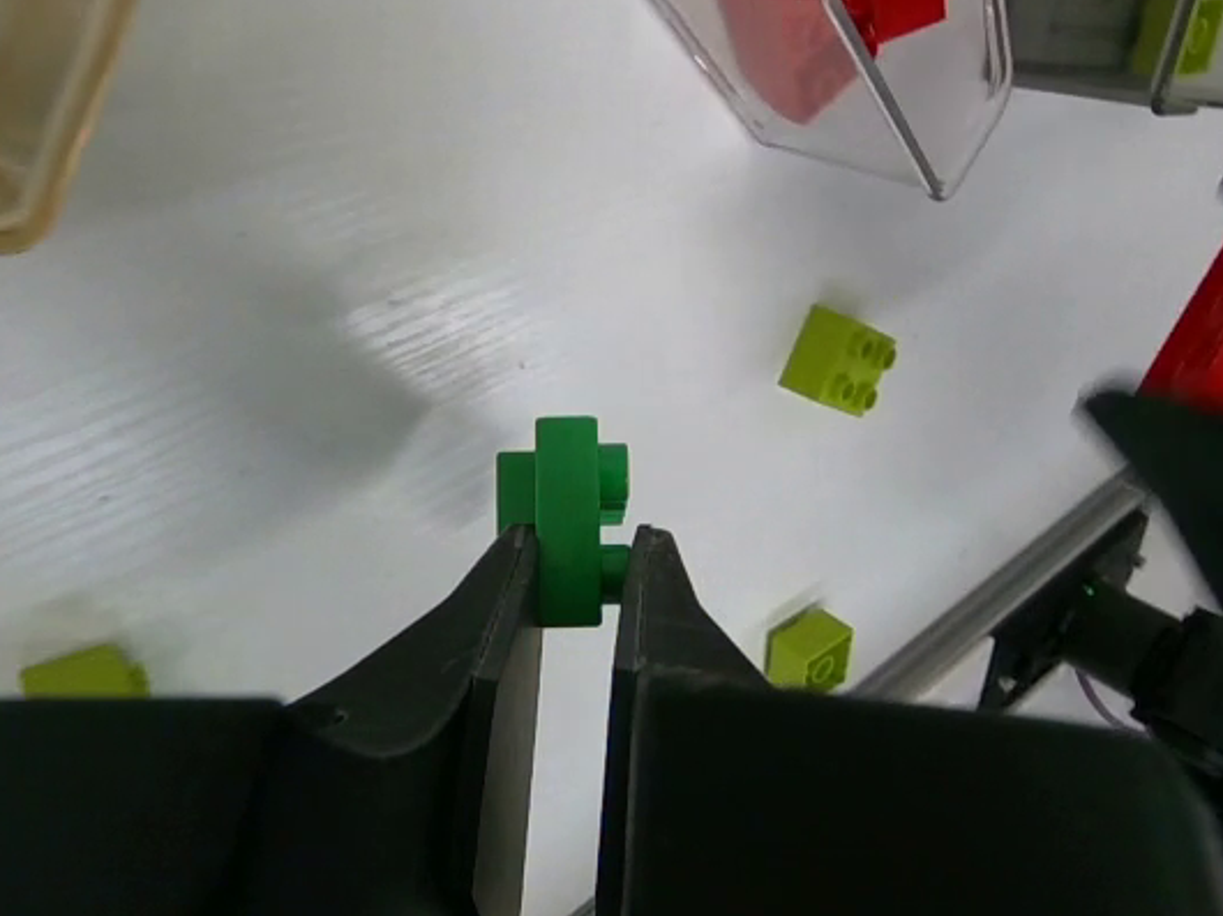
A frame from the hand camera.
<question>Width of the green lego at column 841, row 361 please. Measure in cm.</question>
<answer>3.3 cm or so.</answer>
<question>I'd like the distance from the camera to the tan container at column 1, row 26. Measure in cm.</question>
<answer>Close to 15.1 cm.</answer>
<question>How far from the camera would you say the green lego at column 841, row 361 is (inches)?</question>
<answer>Depth: 12.4 in.</answer>
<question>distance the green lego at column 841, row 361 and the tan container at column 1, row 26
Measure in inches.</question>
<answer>Best guess: 9.9 in.</answer>
